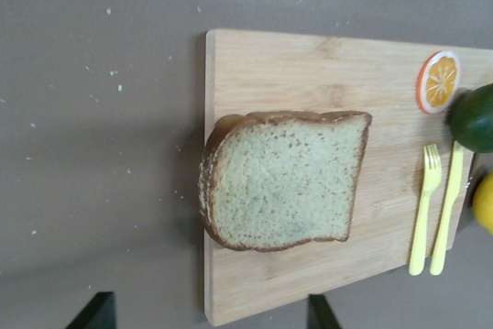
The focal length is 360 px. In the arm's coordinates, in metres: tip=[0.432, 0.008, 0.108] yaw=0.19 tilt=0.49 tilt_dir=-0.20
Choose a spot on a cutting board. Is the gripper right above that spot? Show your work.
Cutting board: pixel (257, 71)
Going straight down, the gripper lands at: (152, 216)
Offset right in the picture ≈ 0.078 m
Offset up in the picture ≈ 0.103 m
Picture right, in the arm's axes = (cos(yaw), sin(yaw)) = (cos(0.19), sin(0.19)) = (0.982, 0.189)
Picture up, in the arm's axes = (-sin(yaw), cos(yaw)) = (-0.189, 0.982)
Move = offset right * picture right + offset up * picture up = 0.078 * (0.982, 0.189) + 0.103 * (-0.189, 0.982) = (0.057, 0.116) m
New position = tip + move = (0.432, 0.008) + (0.057, 0.116) = (0.489, 0.124) m
Length of the move = sqrt(0.057^2 + 0.116^2) = 0.129 m
Lined up (within 0.02 m)? 0.129 >= 0.02, so no
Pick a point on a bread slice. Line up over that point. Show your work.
Bread slice: pixel (279, 171)
Going straight down, the gripper lands at: (152, 216)
Offset right in the picture ≈ 0.088 m
Offset up in the picture ≈ 0.031 m
Picture right, in the arm's axes = (cos(yaw), sin(yaw)) = (cos(0.19), sin(0.19)) = (0.982, 0.189)
Picture up, in the arm's axes = (-sin(yaw), cos(yaw)) = (-0.189, 0.982)
Move = offset right * picture right + offset up * picture up = 0.088 * (0.982, 0.189) + 0.031 * (-0.189, 0.982) = (0.081, 0.047) m
New position = tip + move = (0.432, 0.008) + (0.081, 0.047) = (0.513, 0.055) m
Length of the move = sqrt(0.081^2 + 0.047^2) = 0.094 m
Already lined up (within 0.02 m)? 0.094 >= 0.02, so no
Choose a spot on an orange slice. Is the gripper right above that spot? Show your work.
Orange slice: pixel (438, 82)
Going straight down, the gripper lands at: (152, 216)
Offset right in the picture ≈ 0.272 m
Offset up in the picture ≈ 0.091 m
Picture right, in the arm's axes = (cos(yaw), sin(yaw)) = (cos(0.19), sin(0.19)) = (0.982, 0.189)
Picture up, in the arm's axes = (-sin(yaw), cos(yaw)) = (-0.189, 0.982)
Move = offset right * picture right + offset up * picture up = 0.272 * (0.982, 0.189) + 0.091 * (-0.189, 0.982) = (0.250, 0.141) m
New position = tip + move = (0.432, 0.008) + (0.250, 0.141) = (0.682, 0.149) m
Length of the move = sqrt(0.250^2 + 0.141^2) = 0.287 m
Lined up (within 0.02 m)? 0.287 >= 0.02, so no
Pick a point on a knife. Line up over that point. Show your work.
Knife: pixel (454, 180)
Going straight down, the gripper lands at: (152, 216)
Offset right in the picture ≈ 0.332 m
Offset up in the picture ≈ -0.018 m (measured parallel to the ground, though from here the point appears above the landing spot)
Picture right, in the arm's axes = (cos(yaw), sin(yaw)) = (cos(0.19), sin(0.19)) = (0.982, 0.189)
Picture up, in the arm's axes = (-sin(yaw), cos(yaw)) = (-0.189, 0.982)
Move = offset right * picture right + offset up * picture up = 0.332 * (0.982, 0.189) + (-0.018) * (-0.189, 0.982) = (0.329, 0.045) m
New position = tip + move = (0.432, 0.008) + (0.329, 0.045) = (0.761, 0.053) m
Length of the move = sqrt(0.329^2 + 0.045^2) = 0.332 m
Already lined up (within 0.02 m)? 0.332 >= 0.02, so no
